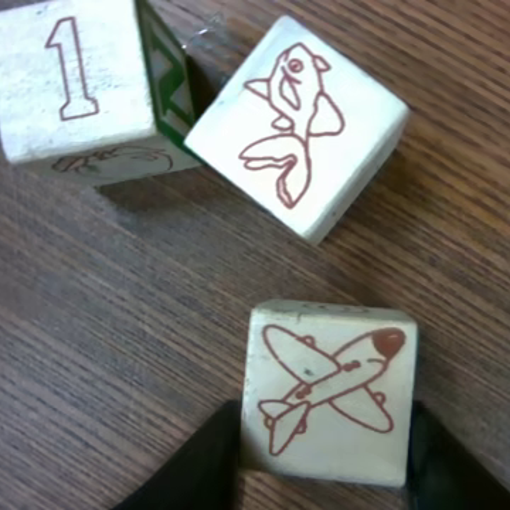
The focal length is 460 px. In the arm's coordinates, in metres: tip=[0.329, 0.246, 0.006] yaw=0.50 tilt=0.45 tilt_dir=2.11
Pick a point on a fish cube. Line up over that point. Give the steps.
Fish cube: at (295, 133)
Where the gripper would land: (323, 422)
Gap right in the picture ≈ -0.006 m
Gap up in the picture ≈ 0.057 m
Picture right, in the arm's axes = (cos(yaw), sin(yaw)) = (cos(0.50), sin(0.50)) = (0.878, 0.479)
Picture up, in the arm's axes = (-sin(yaw), cos(yaw)) = (-0.479, 0.878)
Move = gap right × picture right + gap up × picture up = -0.006 × (0.878, 0.479) + 0.057 × (-0.479, 0.878) = (-0.033, 0.047) m
Target = tip + move = (0.329, 0.246) + (-0.033, 0.047) = (0.296, 0.293) m
Length of the move = √((-0.033)² + 0.047²) = 0.057 m
Lined up to begin with (within 0.02 m)? 0.057 ≥ 0.02, so no
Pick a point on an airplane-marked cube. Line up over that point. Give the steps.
Airplane-marked cube: at (330, 352)
Where the gripper would land: (323, 422)
Gap right in the picture ≈ 0.002 m
Gap up in the picture ≈ 0.017 m
Picture right, in the arm's axes = (cos(yaw), sin(yaw)) = (cos(0.50), sin(0.50)) = (0.878, 0.479)
Picture up, in the arm's axes = (-sin(yaw), cos(yaw)) = (-0.479, 0.878)
Move = gap right × picture right + gap up × picture up = 0.002 × (0.878, 0.479) + 0.017 × (-0.479, 0.878) = (-0.006, 0.016) m
Target = tip + move = (0.329, 0.246) + (-0.006, 0.016) = (0.323, 0.262) m
Length of the move = √((-0.006)² + 0.016²) = 0.017 m
Lined up to begin with (within 0.02 m)? 0.017 < 0.02, so yes
